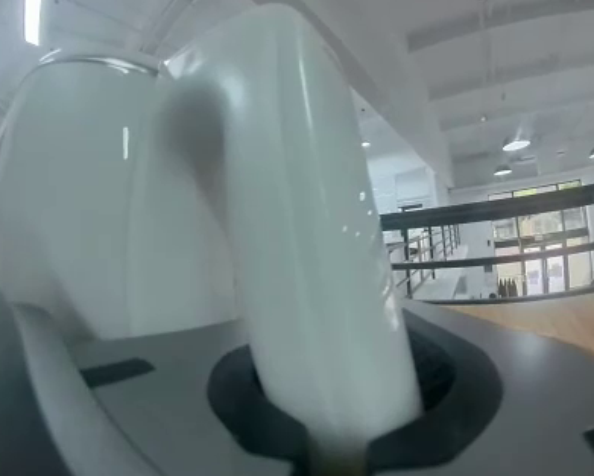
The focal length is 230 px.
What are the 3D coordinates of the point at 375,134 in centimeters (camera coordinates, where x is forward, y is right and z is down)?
(485.2, 182.4, -246.3)

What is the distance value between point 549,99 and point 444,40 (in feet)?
10.848

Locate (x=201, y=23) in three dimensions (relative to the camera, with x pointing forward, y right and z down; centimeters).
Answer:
(219.0, -146.2, -257.8)

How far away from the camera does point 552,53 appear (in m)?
1.398

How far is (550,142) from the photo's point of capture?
3.018 m

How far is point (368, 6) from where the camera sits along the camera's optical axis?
1.528 meters

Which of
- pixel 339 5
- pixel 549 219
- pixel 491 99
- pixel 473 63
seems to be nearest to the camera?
pixel 339 5

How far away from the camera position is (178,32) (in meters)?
2.270

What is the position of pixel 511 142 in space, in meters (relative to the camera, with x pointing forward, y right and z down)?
(2.488, 3.548, -1.476)

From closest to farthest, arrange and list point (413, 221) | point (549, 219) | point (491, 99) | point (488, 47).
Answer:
point (413, 221) → point (488, 47) → point (491, 99) → point (549, 219)

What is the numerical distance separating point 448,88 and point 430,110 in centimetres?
67.1

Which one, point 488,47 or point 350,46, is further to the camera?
point 488,47

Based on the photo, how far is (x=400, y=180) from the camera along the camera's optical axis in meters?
5.223

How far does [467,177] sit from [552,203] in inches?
233.78

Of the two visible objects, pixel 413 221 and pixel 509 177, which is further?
pixel 509 177

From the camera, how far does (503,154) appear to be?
4.072m

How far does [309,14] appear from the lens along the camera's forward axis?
938 millimetres

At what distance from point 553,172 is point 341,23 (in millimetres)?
6490

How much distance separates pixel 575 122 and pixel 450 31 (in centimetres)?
452.1

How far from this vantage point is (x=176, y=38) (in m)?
2.361

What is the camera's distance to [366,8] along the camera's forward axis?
1.494 m

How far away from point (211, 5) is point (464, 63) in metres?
3.969

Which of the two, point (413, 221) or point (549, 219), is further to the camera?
point (549, 219)
